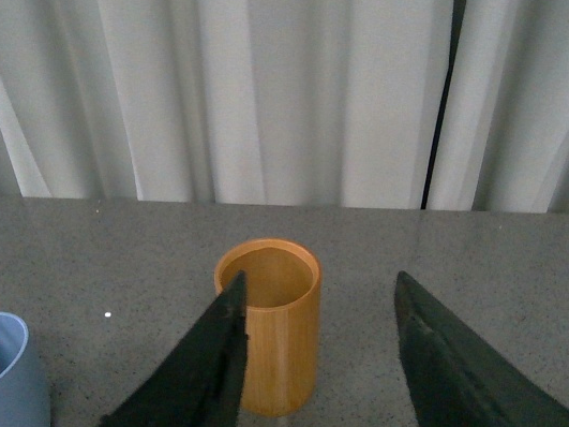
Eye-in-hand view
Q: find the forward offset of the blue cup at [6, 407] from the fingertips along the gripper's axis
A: approx. 9.3 cm
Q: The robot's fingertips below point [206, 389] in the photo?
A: no
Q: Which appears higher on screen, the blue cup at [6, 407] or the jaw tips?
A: the jaw tips
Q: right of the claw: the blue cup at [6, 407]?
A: no
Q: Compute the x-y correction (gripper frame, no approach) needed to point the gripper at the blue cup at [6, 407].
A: left: 18.8 cm, down: 19.7 cm
